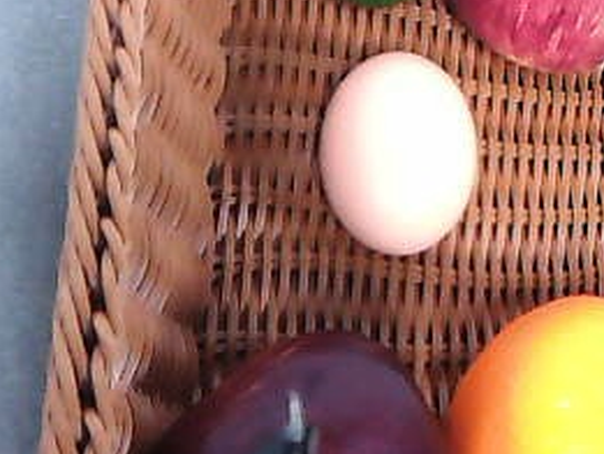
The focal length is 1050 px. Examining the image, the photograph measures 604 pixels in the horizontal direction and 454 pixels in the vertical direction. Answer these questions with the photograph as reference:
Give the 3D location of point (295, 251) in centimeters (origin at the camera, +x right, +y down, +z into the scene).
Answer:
(-0.2, 0.7, 30.9)

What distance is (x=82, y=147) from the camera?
24.7cm

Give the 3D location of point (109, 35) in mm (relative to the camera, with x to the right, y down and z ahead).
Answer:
(-44, -45, 259)

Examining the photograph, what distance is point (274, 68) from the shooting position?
0.323 m

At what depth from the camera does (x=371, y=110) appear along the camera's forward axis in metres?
0.284

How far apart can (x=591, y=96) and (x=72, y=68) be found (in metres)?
0.164

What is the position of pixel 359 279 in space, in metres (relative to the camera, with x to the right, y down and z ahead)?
(0.017, 0.015, 0.306)

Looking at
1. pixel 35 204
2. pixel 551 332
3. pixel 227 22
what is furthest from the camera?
pixel 227 22

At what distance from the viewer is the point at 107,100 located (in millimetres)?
253

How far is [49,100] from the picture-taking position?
0.319 metres

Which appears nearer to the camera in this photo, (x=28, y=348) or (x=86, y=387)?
(x=86, y=387)

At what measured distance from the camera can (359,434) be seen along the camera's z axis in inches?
8.98

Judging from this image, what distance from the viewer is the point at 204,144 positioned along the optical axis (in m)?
0.303

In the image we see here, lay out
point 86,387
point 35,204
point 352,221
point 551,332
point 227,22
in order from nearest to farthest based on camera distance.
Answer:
1. point 86,387
2. point 551,332
3. point 352,221
4. point 35,204
5. point 227,22

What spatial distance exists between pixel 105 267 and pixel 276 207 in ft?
0.262

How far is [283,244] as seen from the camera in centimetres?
30.5

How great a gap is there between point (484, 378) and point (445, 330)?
5.1 cm

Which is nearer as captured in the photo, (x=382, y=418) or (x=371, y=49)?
(x=382, y=418)

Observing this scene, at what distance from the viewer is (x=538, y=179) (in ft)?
1.081

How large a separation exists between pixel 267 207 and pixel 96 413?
0.319 feet

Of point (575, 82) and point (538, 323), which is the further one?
point (575, 82)

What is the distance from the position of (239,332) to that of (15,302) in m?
0.058
